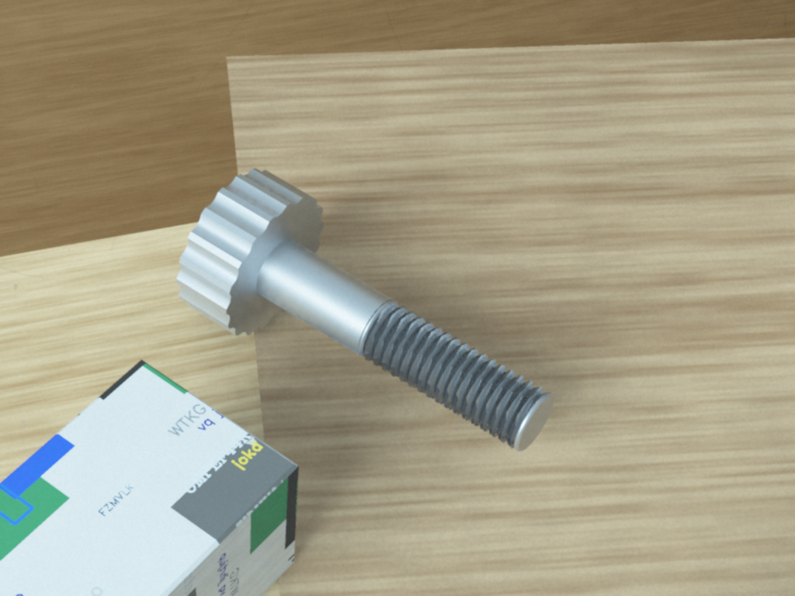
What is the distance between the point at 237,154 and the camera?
1.692 feet

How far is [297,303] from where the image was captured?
455 mm

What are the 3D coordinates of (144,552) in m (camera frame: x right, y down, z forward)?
(-0.051, 0.051, 0.386)

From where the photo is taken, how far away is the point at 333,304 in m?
0.45

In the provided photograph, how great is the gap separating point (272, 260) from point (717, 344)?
0.380 feet

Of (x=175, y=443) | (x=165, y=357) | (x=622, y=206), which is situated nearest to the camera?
(x=175, y=443)

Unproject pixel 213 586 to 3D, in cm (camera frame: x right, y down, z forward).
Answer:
(-3.8, 6.0, 39.9)

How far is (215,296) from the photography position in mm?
454

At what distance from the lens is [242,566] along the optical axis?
1.334ft

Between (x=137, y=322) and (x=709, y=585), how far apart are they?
0.15 meters

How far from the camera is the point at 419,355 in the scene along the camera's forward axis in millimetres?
444

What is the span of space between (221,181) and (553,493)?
0.57 m

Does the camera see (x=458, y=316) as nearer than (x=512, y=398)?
No

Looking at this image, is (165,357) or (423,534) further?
(165,357)

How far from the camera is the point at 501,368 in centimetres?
44.2

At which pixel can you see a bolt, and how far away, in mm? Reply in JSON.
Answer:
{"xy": [281, 270], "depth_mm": 456}

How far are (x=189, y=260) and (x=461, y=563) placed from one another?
0.10m

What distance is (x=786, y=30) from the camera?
104.4cm
